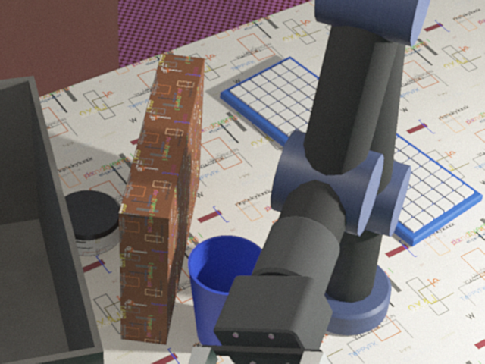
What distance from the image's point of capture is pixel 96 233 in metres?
1.537

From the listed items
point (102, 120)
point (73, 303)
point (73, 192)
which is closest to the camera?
point (73, 303)

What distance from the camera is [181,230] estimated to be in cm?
148.4

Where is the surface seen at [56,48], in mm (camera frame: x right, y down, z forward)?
(-409, -292, 2882)

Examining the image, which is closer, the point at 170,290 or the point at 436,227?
the point at 170,290

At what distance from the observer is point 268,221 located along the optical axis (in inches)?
63.65

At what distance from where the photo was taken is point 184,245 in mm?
1547

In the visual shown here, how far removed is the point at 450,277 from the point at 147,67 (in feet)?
1.755

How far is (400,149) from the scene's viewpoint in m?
1.706

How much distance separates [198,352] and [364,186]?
21.4 cm

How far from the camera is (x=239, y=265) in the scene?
57.34 inches

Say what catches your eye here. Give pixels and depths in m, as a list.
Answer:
- box (161, 199): 1.346 m

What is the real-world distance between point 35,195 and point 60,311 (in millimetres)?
157

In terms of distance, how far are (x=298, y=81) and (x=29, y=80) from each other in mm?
467

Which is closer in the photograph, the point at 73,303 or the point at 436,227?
the point at 73,303

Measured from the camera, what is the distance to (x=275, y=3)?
11.623ft

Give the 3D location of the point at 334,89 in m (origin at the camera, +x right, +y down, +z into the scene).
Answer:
(0.081, -0.081, 1.148)

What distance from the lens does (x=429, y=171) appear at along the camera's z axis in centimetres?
167.5
